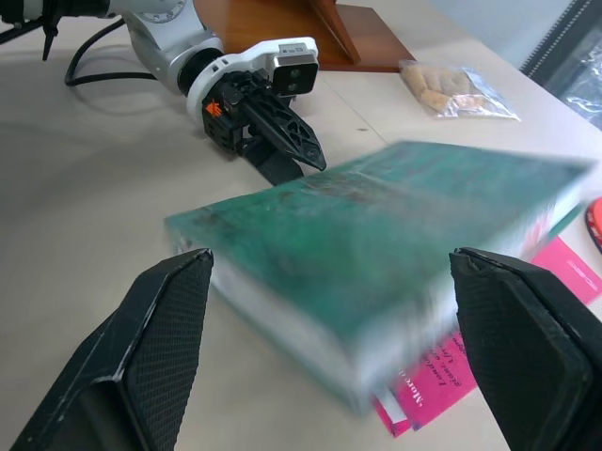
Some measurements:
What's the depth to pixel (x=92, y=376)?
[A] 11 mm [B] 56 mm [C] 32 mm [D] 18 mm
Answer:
B
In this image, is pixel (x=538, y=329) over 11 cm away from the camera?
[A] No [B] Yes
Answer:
A
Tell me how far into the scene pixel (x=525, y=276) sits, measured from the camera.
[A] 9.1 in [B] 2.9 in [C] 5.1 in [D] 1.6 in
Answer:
B
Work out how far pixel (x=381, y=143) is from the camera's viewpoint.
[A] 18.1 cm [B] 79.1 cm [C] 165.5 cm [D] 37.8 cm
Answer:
D
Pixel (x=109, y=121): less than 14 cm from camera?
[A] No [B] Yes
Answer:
A
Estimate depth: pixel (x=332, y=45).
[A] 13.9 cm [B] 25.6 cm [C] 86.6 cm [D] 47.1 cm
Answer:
D
